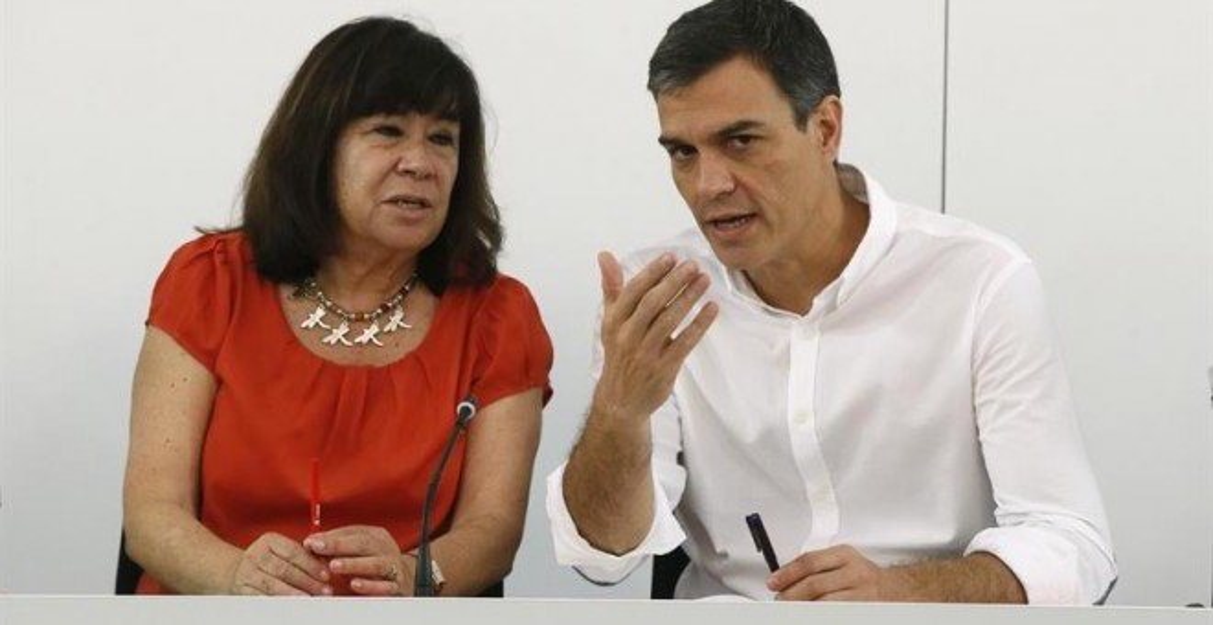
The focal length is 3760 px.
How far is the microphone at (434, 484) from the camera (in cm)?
401.6
